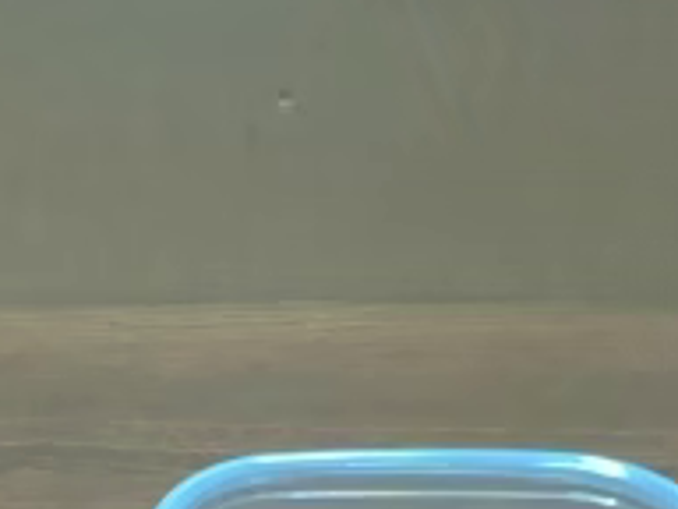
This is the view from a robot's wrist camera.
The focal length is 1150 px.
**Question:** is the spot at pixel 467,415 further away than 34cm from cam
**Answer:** Yes

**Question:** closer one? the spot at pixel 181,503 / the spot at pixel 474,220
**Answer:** The spot at pixel 181,503

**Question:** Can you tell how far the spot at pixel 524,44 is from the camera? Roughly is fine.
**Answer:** 60cm

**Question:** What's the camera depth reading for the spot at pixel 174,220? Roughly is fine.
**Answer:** 62cm

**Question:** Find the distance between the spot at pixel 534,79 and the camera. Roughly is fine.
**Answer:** 61cm

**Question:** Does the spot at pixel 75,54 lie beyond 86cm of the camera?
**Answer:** No

